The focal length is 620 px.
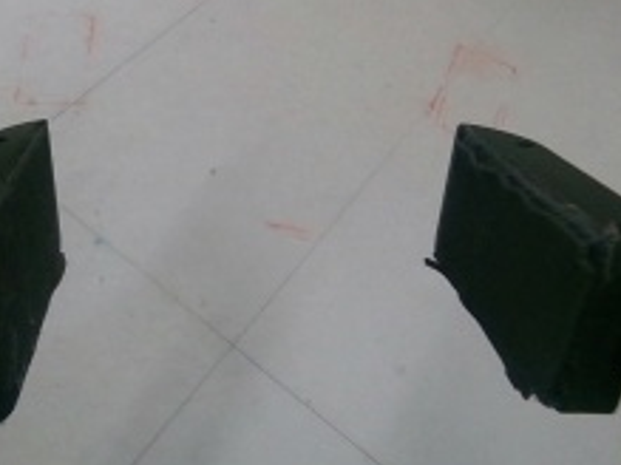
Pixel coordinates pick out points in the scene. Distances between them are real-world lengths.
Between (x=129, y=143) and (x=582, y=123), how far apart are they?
0.551ft

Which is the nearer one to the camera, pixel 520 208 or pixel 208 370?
pixel 520 208

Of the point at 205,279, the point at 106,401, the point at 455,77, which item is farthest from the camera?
the point at 455,77

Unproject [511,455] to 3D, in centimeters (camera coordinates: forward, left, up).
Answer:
(17.7, -5.3, -6.0)

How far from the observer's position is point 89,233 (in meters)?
0.177

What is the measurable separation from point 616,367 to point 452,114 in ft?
0.520

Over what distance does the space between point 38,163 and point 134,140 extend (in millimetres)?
103

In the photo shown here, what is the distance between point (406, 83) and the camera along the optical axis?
0.776 feet

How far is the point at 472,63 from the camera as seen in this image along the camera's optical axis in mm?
249

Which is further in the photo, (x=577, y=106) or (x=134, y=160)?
(x=577, y=106)

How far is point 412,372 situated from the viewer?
181 mm

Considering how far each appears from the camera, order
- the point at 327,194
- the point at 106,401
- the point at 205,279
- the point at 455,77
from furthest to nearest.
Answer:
the point at 455,77 > the point at 327,194 > the point at 205,279 > the point at 106,401

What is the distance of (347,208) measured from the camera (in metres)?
0.204

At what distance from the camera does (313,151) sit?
0.211m

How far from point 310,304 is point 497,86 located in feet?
0.398

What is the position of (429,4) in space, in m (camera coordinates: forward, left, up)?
(0.261, -0.048, 0.094)

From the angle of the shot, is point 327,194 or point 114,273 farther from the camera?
point 327,194

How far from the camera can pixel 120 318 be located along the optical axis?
168mm

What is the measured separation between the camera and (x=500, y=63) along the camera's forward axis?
25.2 cm

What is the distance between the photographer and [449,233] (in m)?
0.112

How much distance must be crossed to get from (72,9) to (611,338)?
8.15 inches

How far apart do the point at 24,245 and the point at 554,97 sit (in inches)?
8.55

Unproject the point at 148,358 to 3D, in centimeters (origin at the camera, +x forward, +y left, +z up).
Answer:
(16.4, 4.4, -3.5)
